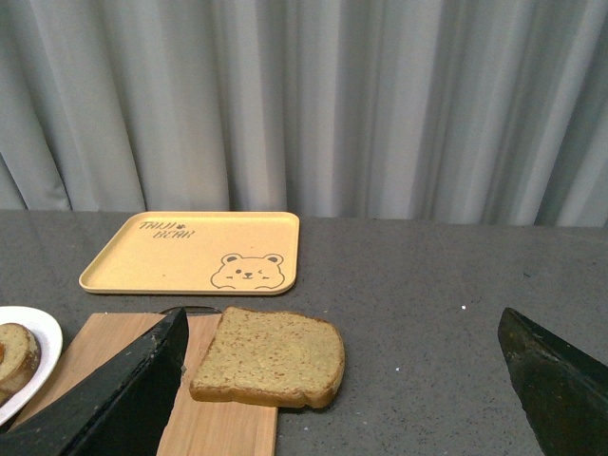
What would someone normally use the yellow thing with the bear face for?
Holding or carrying food and other items
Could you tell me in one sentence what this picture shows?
Two dark gripper fingers reach over a dark speckled surface holding a slice of bread on a wooden board, a yellow tray with a bear face and a partly visible plate of food, with a grey curtain behind.
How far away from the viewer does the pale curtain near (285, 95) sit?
65.1cm.
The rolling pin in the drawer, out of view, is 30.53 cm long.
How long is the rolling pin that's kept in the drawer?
30.53 cm
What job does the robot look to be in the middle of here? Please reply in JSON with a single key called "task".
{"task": "handling food, apparently reaching toward a slice of bread on a wooden board"}
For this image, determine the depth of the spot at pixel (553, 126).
60.8cm.
